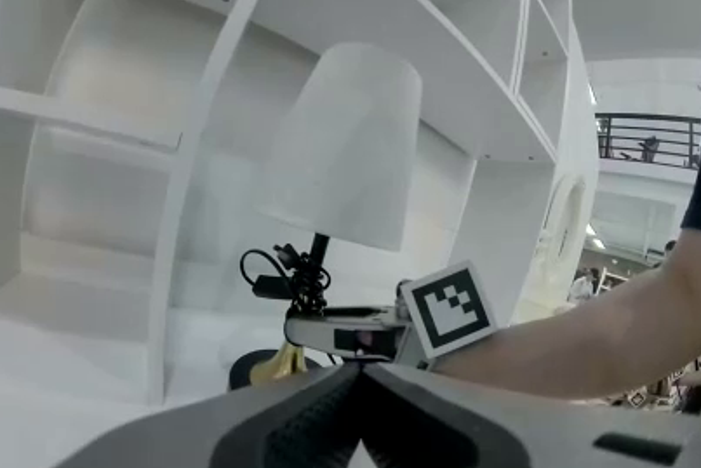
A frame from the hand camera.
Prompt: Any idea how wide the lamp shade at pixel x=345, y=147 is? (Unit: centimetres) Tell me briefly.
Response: About 11.5cm across.

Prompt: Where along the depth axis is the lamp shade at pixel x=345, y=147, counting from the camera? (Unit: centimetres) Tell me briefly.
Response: Depth: 19.1cm.

